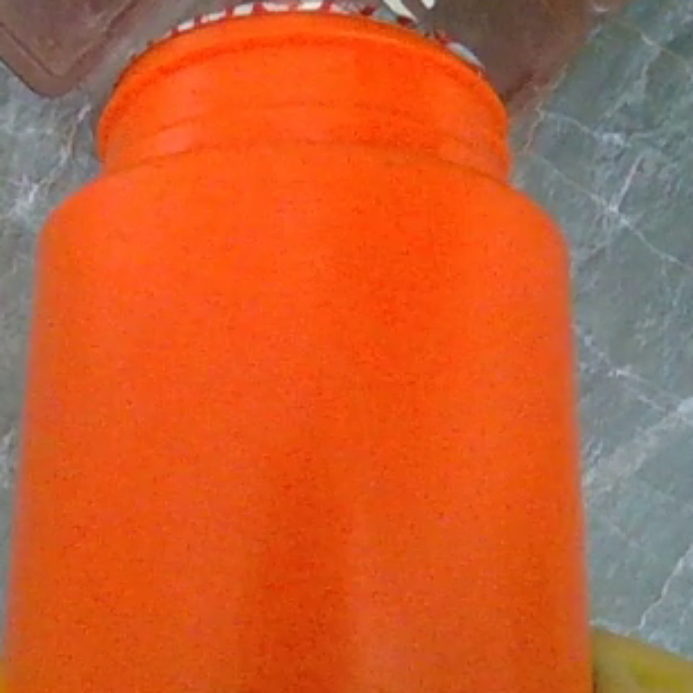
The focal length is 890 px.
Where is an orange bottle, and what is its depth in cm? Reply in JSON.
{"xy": [294, 648], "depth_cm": 6.1}
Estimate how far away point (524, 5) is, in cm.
11.3
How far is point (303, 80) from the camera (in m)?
0.075
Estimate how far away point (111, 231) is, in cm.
7.2
